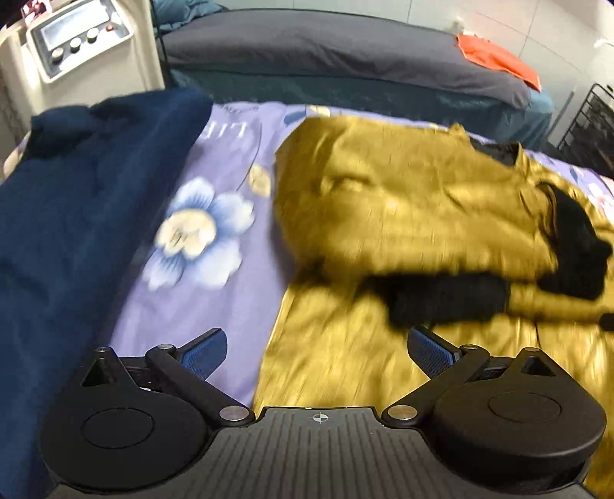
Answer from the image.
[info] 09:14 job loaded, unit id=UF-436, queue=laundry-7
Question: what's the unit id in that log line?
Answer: UF-436

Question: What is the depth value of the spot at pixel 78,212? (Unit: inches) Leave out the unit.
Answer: 7.1

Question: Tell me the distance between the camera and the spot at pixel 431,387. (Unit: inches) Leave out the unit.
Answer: 2.8

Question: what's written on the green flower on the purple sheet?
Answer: the flower on the sheet is blue and white with a pale yellow center, not green, and there's no writing on it.

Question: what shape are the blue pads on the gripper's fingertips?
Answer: they're roughly rectangular blocks, set at an angle.

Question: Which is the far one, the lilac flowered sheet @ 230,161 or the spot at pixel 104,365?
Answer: lilac flowered sheet @ 230,161

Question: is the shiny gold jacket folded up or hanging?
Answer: it's lying down and folded over on itself, not hanging.

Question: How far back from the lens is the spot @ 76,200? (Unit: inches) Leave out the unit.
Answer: 7.5

